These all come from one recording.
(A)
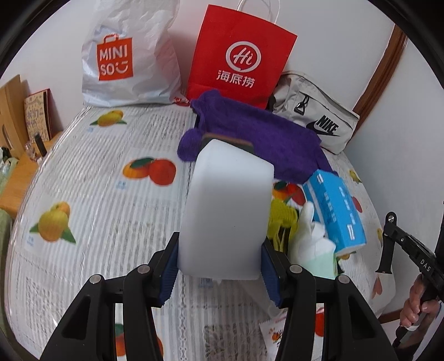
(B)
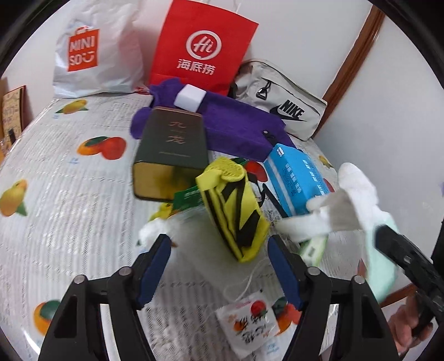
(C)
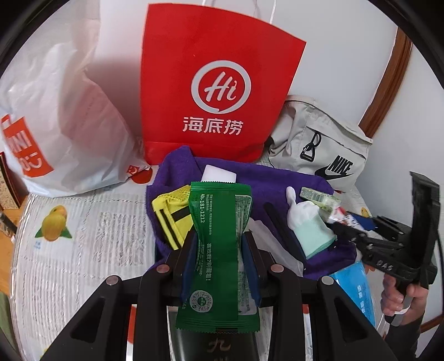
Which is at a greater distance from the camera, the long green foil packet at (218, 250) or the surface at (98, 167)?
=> That would be the surface at (98, 167).
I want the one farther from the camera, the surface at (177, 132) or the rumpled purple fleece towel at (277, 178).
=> The rumpled purple fleece towel at (277, 178) lies farther out.
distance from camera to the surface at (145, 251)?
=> It's about 20.2 cm away.
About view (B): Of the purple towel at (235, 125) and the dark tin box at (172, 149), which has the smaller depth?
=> That would be the dark tin box.
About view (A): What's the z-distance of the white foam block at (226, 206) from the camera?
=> About 9.4 cm.
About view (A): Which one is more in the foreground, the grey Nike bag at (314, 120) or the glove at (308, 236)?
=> The glove is closer.
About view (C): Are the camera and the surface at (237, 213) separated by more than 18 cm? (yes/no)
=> No.
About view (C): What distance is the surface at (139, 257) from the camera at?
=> I'd say 19.4 cm.
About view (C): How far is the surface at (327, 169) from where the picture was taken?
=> It's 32.7 cm away.
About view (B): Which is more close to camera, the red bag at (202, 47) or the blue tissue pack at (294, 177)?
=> The blue tissue pack, by the look of it.
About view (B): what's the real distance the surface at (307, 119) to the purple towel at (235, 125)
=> Close to 28.7 cm.
